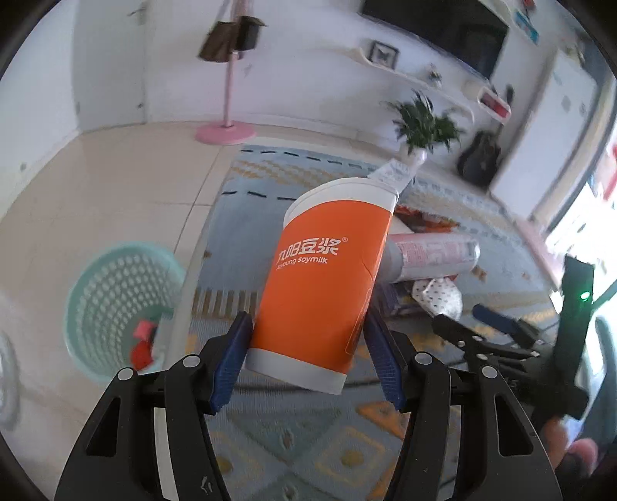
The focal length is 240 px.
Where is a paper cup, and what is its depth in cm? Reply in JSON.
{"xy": [320, 282], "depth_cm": 10.6}
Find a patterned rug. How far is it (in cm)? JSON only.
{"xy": [288, 442], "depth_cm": 13.4}
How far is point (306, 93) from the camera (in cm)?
128.4
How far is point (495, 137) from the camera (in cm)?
135.7
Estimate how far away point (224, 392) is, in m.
0.07
